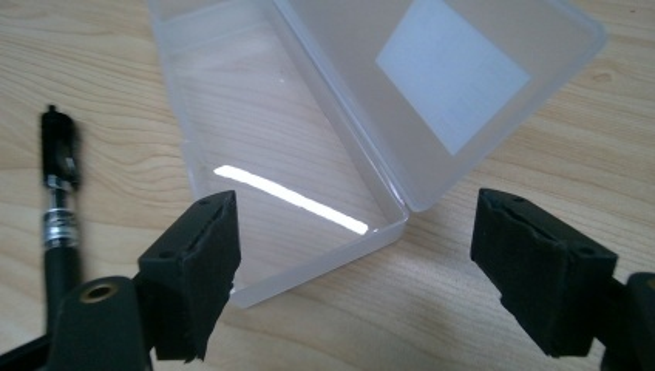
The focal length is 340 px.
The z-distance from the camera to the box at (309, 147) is 163 mm.
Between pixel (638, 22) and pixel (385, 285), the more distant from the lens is pixel (638, 22).
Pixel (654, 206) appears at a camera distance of 136 mm.
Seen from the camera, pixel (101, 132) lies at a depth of 178 mm.
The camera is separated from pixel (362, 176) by 153 mm.
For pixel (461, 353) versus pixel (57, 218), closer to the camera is pixel (461, 353).
